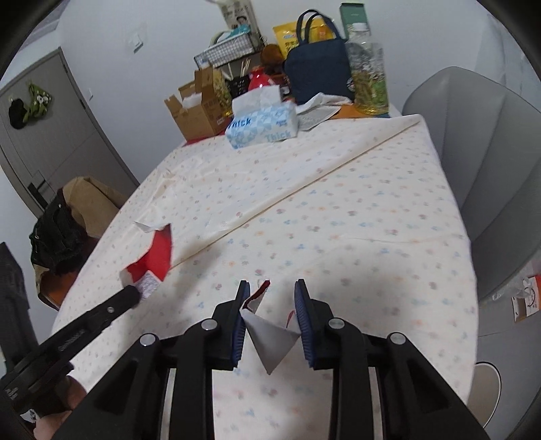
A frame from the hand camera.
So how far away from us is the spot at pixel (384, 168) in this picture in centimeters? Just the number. 26.5
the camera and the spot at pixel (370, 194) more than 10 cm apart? yes
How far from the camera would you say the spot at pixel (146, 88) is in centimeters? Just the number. 85.0
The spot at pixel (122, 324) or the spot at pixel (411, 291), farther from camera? spot at pixel (122, 324)
